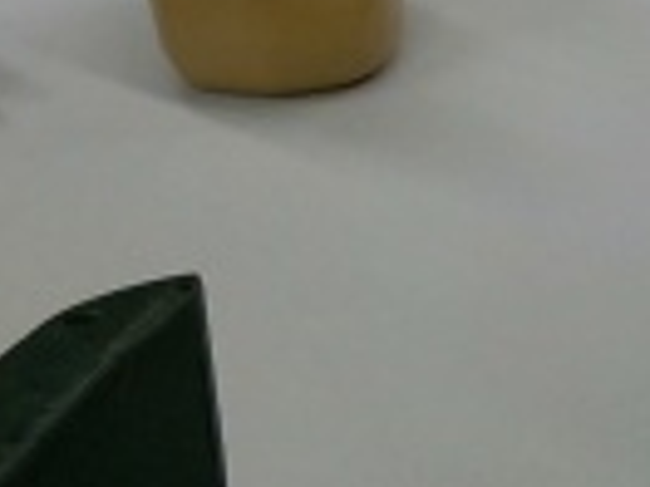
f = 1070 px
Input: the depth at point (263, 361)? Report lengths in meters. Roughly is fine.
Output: 0.22 meters
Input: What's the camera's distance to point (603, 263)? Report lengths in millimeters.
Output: 233 millimeters
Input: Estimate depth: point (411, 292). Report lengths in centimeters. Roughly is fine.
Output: 23 centimeters
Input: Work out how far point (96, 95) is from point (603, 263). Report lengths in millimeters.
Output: 149 millimeters
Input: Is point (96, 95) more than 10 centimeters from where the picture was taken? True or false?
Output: true
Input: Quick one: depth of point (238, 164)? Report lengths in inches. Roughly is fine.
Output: 11 inches
